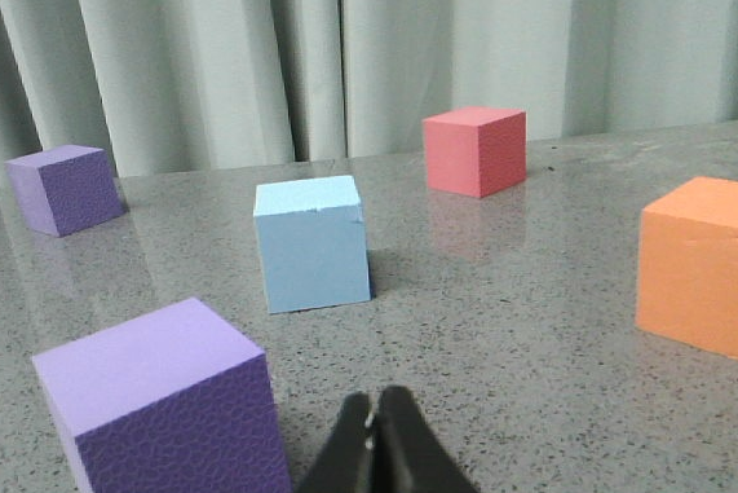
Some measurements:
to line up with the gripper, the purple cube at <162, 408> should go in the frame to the right.
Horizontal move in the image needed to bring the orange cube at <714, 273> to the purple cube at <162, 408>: left.
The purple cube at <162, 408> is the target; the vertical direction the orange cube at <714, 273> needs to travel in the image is down.
